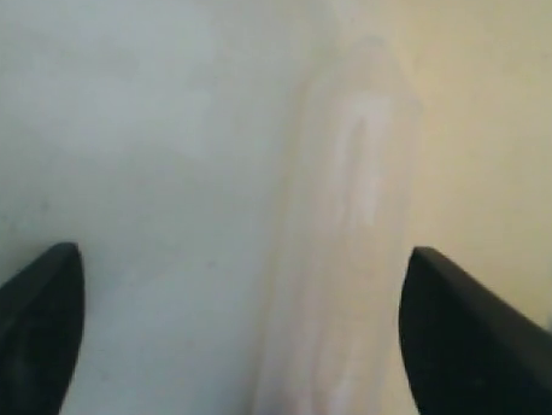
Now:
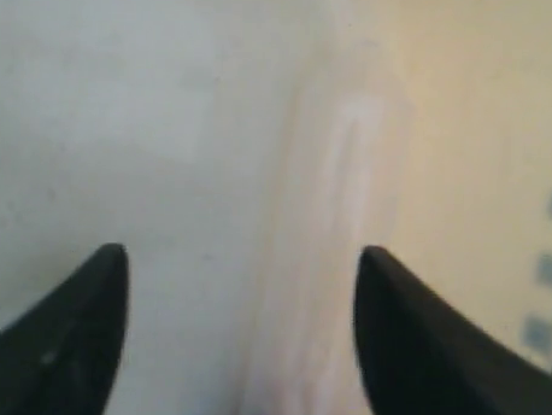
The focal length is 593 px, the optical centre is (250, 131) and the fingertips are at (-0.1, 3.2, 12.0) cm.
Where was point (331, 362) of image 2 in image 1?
[347, 371]
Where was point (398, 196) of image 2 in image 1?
[409, 197]
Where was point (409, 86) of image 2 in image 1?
[420, 85]
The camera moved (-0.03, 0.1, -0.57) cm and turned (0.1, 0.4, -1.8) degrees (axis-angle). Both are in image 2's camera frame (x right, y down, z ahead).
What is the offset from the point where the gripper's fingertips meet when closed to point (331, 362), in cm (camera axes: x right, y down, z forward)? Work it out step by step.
In image 1: (347, 371)
Lens distortion: small
Corrected for the turn = (347, 371) rotated by (-0.1, -0.4, 1.8) degrees = (335, 375)
Parallax in y = 375 − 362 = 13 px
Pixels from centre = 375 − 131 = 244 px
Depth = (focal length × move down − pixels from centre × move ahead) ÷ parallax = (593 × 0.1 − 244 × (-0.57)) ÷ 13 = (59.3 − (-139.08)) ÷ 13 = 198.38 ÷ 13 = 15.3 cm
Right of the camera = (x − centre x) × depth ÷ focal length = (331 − 250) × 15.3 ÷ 593 = 2.1 cm
Down from the camera = (y − centre y) × depth ÷ focal length = (362 − 131) × 15.3 ÷ 593 = 6.0 cm
Offset = (right, down, depth) − fingertips = (2.1, 6.0, 15.3) − (-0.1, 3.2, 12.0) = (2.2, 2.8, 3.3) cm
Is that point where the fingertips would close? no
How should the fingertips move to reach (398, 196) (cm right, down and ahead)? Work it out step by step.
In image 1: (409, 197)
Lens distortion: small
Corrected for the turn = (409, 197) rotated by (-0.1, -0.4, 1.8) degrees = (402, 203)
Parallax in y = 203 − 196 = 7 px, too small to triangulate
Depth by eye ≈ 15.4 cm
Right of the camera = (x − centre x) × depth ÷ focal length = (398 − 250) × 15.4 ÷ 593 = 3.8 cm
Down from the camera = (y − centre y) × depth ÷ focal length = (196 − 131) × 15.4 ÷ 593 = 1.7 cm
Offset = (right, down, depth) − fingertips = (3.8, 1.7, 15.4) − (-0.1, 3.2, 12.0) = (3.9, -1.5, 3.4) cm
Is that point where the fingertips would close? no
